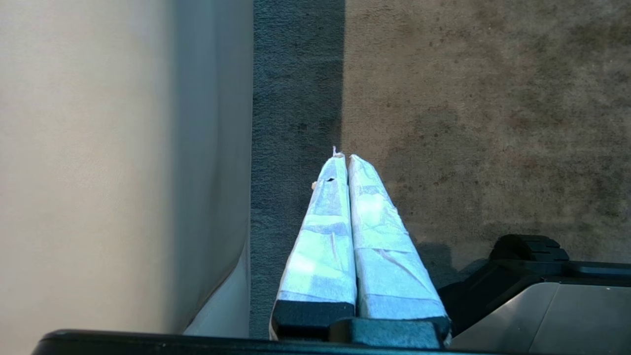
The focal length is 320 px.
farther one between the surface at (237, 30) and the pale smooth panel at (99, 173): The surface at (237, 30)
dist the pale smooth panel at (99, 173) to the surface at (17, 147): 3.9 cm
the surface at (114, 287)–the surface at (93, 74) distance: 11.1 cm
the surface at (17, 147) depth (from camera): 15.7 cm
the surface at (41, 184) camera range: 16.0 cm
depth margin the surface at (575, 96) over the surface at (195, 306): 33.9 cm
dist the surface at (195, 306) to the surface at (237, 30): 23.6 cm
